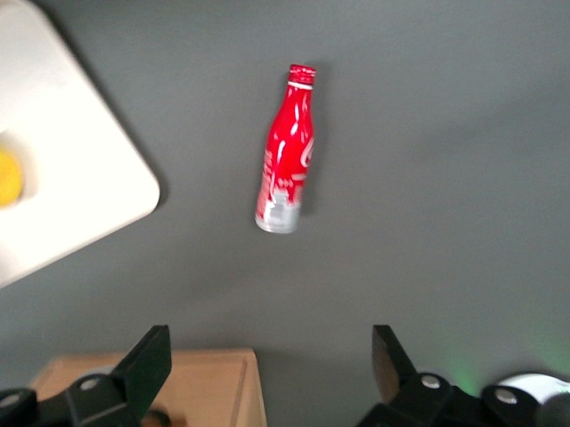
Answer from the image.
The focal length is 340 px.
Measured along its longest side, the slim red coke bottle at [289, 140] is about 18.9cm.
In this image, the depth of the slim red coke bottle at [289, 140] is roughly 37.0cm.
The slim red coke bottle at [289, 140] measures 4.9cm across.
